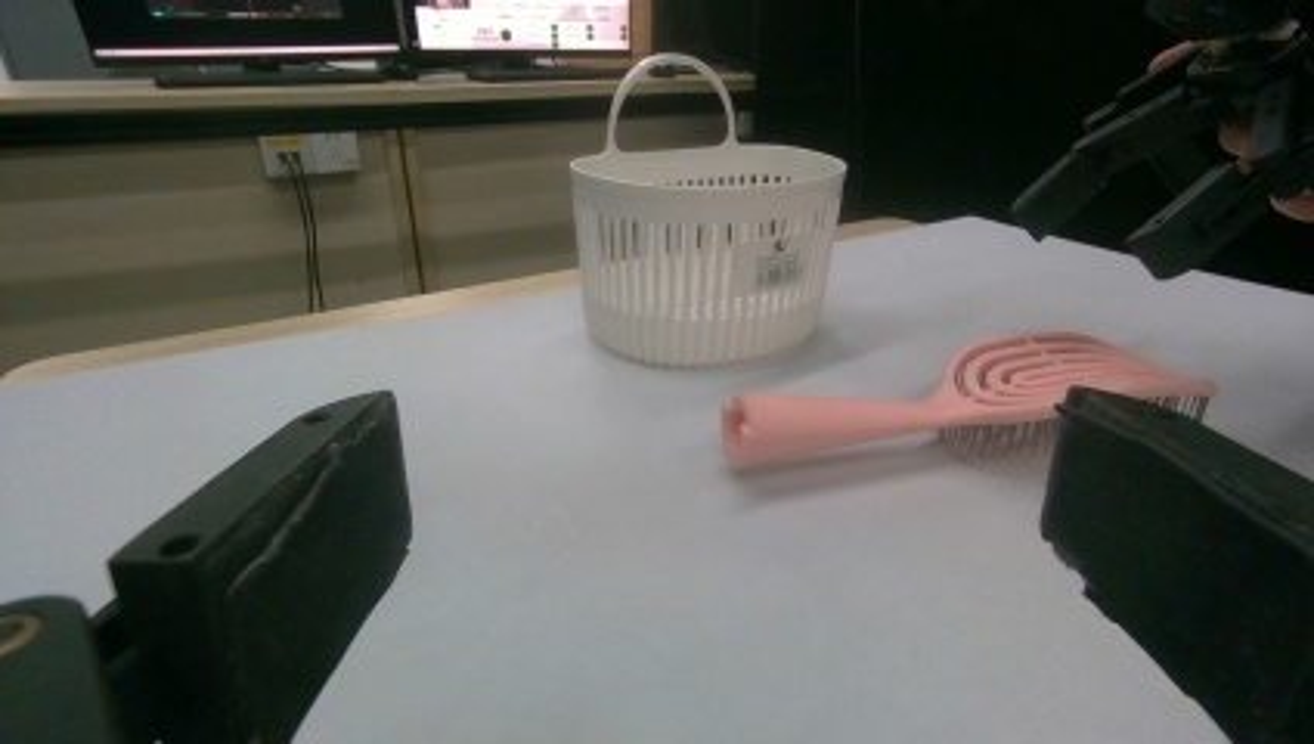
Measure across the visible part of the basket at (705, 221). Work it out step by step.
True size: about 14.1 cm
Opposite edges: (576, 194), (833, 236)
Size in the image = sqrt((833 - 576)^2 + (236 - 194)^2) = 260 px
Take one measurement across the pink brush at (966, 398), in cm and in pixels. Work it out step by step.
True size: about 4.4 cm
Opposite edges: (959, 354), (975, 449)
Size in the image = sqrt((975 - 959)^2 + (449 - 354)^2) = 96 px
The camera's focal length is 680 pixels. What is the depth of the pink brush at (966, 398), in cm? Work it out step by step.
Distance = focal length * true size / size in the image = 680 * 4.4 / 96 = 31.2 cm
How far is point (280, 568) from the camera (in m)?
0.065
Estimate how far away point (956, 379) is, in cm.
30.6
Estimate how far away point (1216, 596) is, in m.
0.065
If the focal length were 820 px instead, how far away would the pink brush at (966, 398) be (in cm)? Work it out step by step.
Distance = focal length * true size / size in the image = 820 * 4.4 / 96 = 37.6 cm
